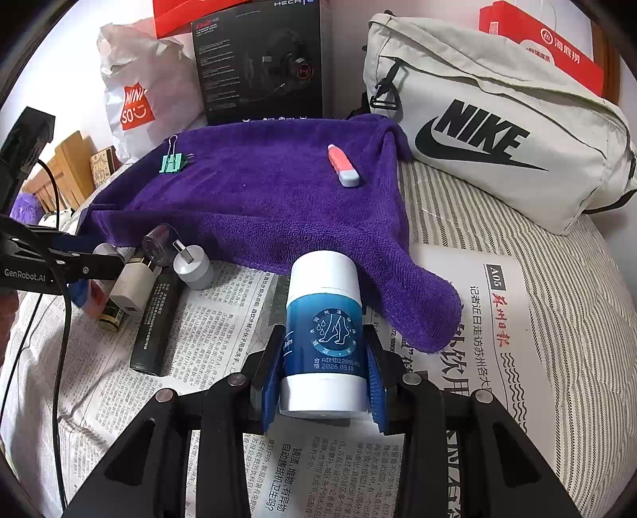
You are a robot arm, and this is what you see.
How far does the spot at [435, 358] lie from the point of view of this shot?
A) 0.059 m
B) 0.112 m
B

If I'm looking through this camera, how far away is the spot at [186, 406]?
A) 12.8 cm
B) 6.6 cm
B

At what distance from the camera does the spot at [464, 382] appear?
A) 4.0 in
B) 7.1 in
A

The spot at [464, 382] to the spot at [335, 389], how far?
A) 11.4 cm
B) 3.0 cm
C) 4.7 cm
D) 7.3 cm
D

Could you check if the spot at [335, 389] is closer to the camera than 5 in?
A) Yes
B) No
A

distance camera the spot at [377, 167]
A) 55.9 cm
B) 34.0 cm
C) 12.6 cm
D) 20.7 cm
D

